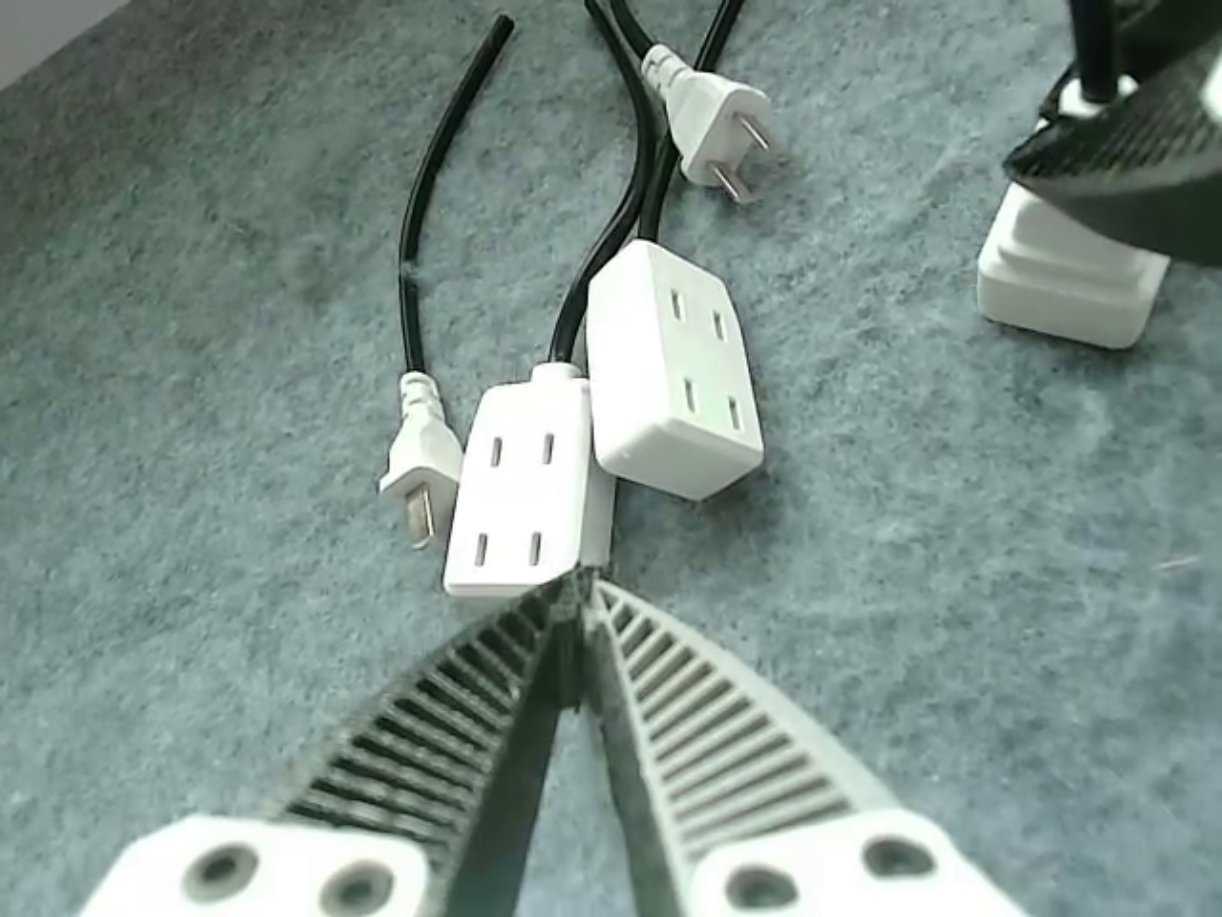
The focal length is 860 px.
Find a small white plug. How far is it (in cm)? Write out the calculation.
Position in the image: (426, 453)
Edges: (391, 454), (458, 468)
Apparent size = √((458 − 391)² + (468 − 454)²) = 68 px
Actual size ≈ 1.5 cm
Distance = focal length × actual size / apparent size = 860 × 1.5 / 68 = 19.0 cm
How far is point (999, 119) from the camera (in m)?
0.188
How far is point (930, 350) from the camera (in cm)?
17.4
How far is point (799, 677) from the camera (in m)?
0.161
